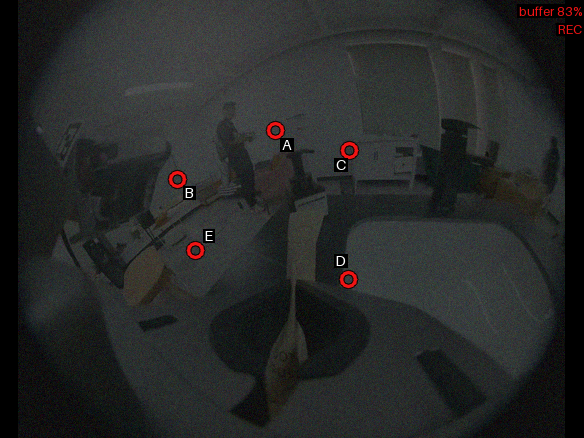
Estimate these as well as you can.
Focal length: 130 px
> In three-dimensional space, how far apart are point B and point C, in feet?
14.6ft
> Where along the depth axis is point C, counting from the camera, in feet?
7.0ft
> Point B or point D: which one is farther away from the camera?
point B
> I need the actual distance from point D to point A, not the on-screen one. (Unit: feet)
9.8ft
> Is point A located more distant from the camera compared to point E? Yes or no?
yes
